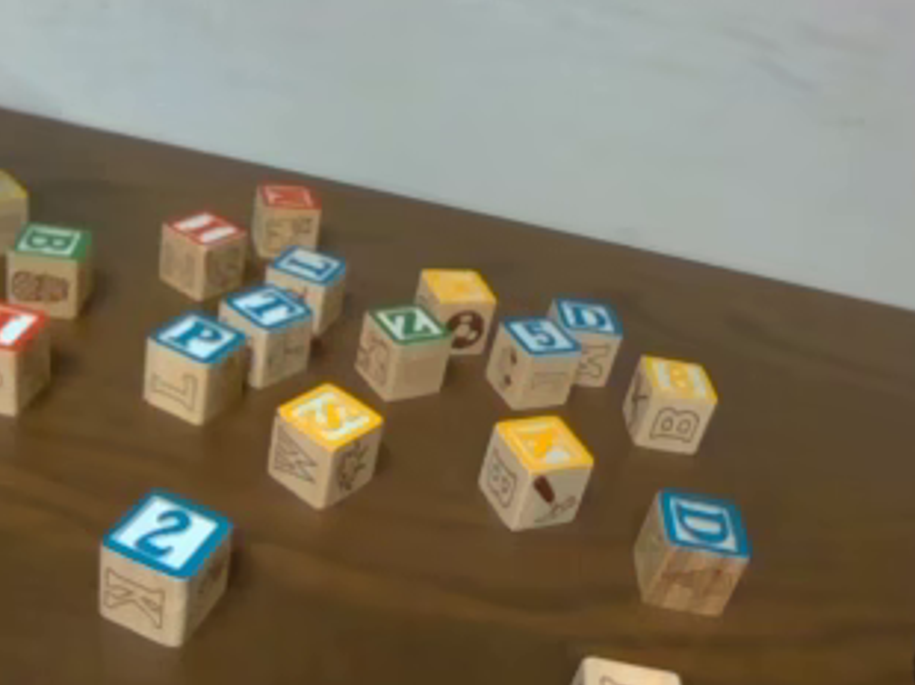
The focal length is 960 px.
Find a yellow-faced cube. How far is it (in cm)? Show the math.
Location: (326, 441)
Opposite edges: (296, 491), (353, 395)
Apparent span = sqrt((353 - 296)**2 + (491 - 395)**2) = 112 px
Physical span ~ 4.2 cm
Depth = focal length * physical span / apparent span = 960 * 4.2 / 112 = 36.0 cm
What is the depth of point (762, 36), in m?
0.553
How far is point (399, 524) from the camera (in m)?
0.359
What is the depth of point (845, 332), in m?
0.581
